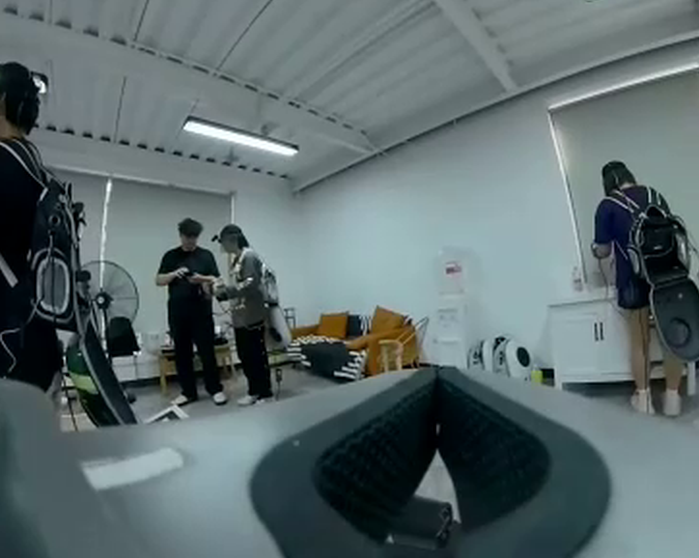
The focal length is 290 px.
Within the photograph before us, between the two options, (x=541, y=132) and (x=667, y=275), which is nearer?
(x=667, y=275)

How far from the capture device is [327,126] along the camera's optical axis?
9.891 feet

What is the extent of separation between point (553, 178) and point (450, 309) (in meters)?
1.584

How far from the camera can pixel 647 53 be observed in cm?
119.1

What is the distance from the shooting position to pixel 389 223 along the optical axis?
138.42 inches

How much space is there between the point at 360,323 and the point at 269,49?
10.382 ft

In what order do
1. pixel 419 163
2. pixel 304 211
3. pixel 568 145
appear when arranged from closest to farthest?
1. pixel 568 145
2. pixel 419 163
3. pixel 304 211

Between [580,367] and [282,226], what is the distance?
14.577 ft

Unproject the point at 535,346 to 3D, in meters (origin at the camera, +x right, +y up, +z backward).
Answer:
(1.641, -0.688, -2.311)

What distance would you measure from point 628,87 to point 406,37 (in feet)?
6.952

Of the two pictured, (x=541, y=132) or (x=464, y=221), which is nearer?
(x=541, y=132)

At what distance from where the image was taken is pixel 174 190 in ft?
13.371

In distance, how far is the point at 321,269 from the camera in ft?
14.988

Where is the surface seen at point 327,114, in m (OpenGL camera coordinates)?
(-0.319, 1.754, -2.928)

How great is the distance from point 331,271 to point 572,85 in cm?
384.5

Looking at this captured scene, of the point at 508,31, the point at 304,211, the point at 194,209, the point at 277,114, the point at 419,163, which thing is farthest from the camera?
the point at 304,211

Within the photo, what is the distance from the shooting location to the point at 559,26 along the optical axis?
133.7 centimetres

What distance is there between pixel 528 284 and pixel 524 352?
24.52 inches

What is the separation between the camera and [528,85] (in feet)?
6.281

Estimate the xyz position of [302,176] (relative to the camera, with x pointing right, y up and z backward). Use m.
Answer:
(-0.821, 1.632, -4.688)

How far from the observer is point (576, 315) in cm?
162.7

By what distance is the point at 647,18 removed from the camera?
3.017 ft

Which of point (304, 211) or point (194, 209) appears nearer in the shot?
point (194, 209)
